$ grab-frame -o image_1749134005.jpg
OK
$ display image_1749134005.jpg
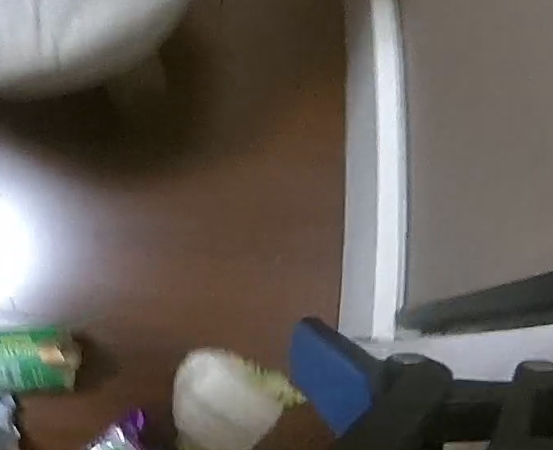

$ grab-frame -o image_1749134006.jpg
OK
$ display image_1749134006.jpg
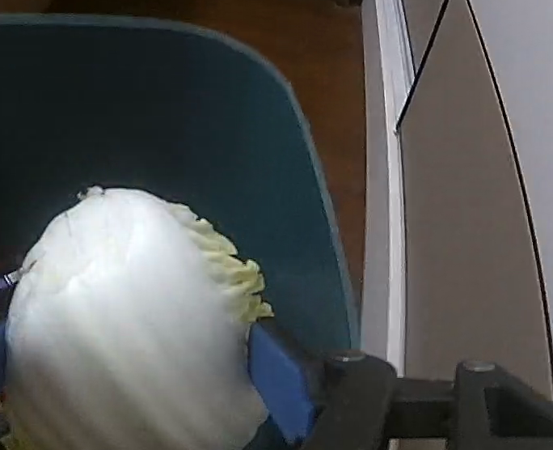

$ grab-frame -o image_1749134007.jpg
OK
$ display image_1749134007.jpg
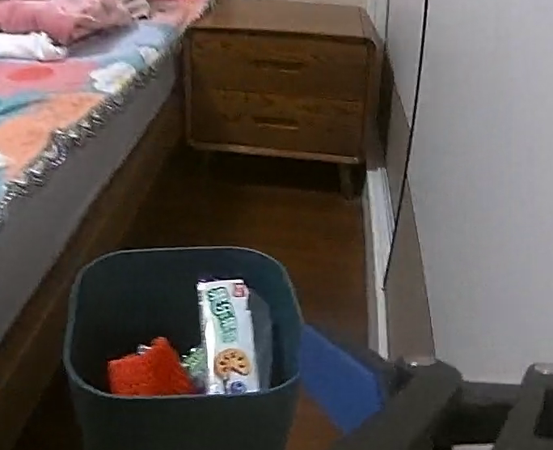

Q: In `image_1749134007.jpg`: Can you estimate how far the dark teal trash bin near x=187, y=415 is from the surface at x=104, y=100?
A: That's roughly 675 mm.
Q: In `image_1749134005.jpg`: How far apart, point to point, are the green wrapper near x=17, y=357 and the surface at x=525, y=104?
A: Around 360 mm.
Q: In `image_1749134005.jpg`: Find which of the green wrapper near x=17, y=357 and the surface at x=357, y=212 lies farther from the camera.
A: The surface at x=357, y=212 is deeper.
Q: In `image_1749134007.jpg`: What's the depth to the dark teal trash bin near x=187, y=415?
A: Looks like 481 mm.
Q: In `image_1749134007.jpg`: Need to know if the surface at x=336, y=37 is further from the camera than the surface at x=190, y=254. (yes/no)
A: yes
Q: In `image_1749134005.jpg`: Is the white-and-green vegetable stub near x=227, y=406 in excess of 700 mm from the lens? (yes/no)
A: no
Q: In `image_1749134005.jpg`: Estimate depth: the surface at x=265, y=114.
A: About 498 mm.
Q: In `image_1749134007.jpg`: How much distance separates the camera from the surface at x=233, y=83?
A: It's about 1527 mm away.
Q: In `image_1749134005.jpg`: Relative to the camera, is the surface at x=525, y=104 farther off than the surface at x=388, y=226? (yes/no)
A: no
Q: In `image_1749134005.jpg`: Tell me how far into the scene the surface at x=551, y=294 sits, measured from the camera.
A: Roughly 203 mm from the viewpoint.
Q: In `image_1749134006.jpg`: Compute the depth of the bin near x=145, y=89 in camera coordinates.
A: Looks like 293 mm.
